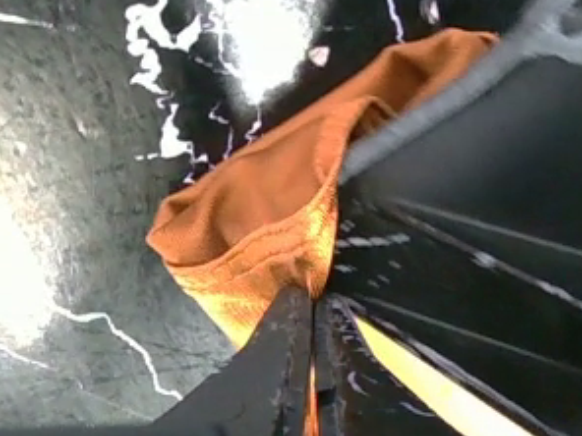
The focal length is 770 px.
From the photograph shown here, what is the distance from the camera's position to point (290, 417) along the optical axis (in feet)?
0.283

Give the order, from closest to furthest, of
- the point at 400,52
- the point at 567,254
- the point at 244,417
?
the point at 244,417, the point at 567,254, the point at 400,52

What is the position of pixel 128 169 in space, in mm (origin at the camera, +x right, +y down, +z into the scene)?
(-35, -10, 168)

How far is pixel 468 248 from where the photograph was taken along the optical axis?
0.123m

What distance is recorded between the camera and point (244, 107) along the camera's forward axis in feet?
0.551

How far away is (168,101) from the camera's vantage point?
165 mm

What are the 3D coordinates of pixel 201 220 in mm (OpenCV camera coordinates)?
(-17, 1, 150)

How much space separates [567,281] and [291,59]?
0.264 ft

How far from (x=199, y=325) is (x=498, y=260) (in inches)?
3.33

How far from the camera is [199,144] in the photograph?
16.9cm

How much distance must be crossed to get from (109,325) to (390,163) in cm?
8.4

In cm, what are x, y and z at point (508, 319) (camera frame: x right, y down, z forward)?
(3.5, 1.6, 12.1)

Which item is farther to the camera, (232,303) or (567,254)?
(232,303)

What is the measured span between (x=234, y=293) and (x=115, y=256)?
38 millimetres

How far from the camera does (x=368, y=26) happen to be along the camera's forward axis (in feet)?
0.547

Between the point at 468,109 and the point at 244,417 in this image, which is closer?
the point at 244,417

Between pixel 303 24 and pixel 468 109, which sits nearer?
pixel 468 109

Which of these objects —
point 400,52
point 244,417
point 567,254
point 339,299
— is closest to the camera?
point 244,417

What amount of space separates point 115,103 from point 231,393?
0.088 metres

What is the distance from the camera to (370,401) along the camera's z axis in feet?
0.297

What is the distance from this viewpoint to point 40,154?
0.164 metres

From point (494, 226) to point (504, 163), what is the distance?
1.1 centimetres

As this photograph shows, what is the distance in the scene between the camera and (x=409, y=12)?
0.167 meters
